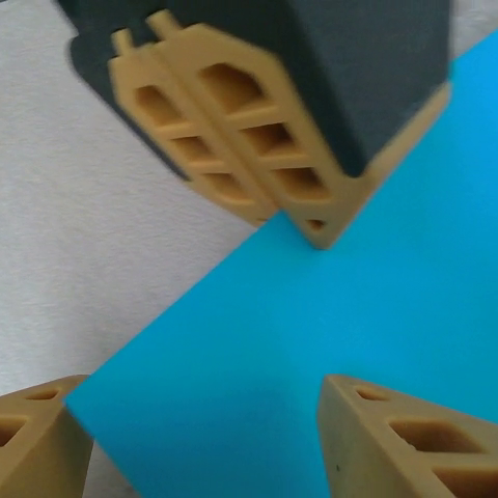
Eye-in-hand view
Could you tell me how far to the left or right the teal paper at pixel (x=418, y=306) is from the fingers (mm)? Right: 56 mm
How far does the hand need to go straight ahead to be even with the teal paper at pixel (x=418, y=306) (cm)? Around 2.2 cm
